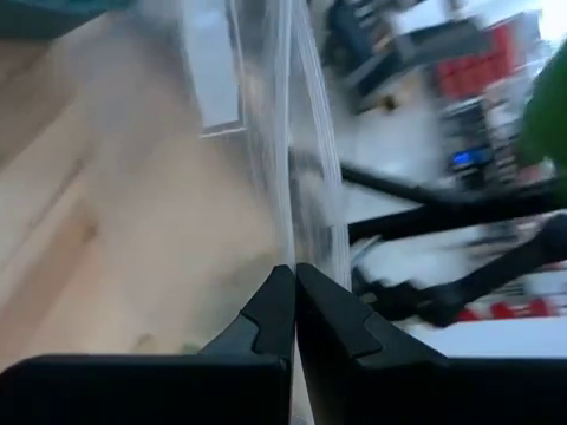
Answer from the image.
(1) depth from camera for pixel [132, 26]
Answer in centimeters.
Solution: 42.2 centimeters
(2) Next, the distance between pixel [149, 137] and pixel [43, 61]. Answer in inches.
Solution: 4.6 inches
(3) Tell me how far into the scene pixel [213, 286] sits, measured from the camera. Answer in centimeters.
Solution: 42.9 centimeters
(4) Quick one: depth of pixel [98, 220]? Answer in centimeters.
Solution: 33.0 centimeters
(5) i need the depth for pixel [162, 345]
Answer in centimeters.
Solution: 35.5 centimeters
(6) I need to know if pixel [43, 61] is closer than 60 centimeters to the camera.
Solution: yes
